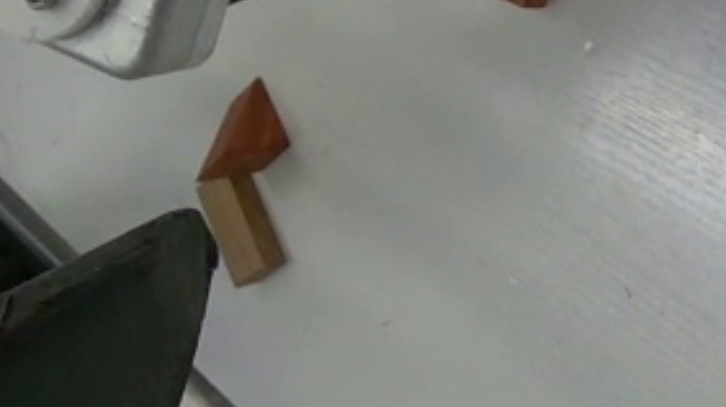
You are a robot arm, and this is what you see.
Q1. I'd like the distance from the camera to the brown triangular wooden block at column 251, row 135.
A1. In camera coordinates, the brown triangular wooden block at column 251, row 135 has a depth of 50.6 cm.

